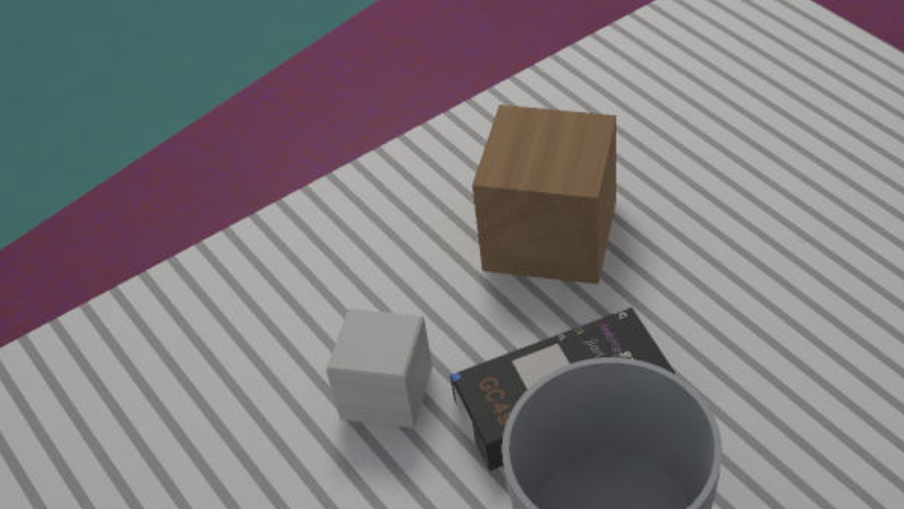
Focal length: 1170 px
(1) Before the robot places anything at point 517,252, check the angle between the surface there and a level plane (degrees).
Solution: 90
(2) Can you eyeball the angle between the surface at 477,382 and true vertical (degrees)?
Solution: 90
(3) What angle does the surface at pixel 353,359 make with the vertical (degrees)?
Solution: 90
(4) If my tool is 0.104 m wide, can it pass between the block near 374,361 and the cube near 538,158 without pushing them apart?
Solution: nope
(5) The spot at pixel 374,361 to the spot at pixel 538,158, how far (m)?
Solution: 0.112
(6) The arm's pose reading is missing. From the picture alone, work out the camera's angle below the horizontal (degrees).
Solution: 46
